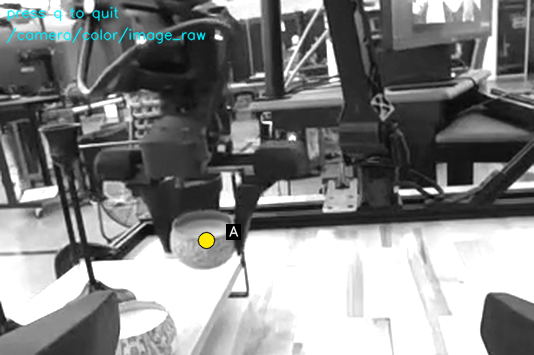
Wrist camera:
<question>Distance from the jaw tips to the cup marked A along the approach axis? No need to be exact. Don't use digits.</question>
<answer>Three hundred twenty-three millimetres</answer>
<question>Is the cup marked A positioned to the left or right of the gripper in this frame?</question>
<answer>Left</answer>
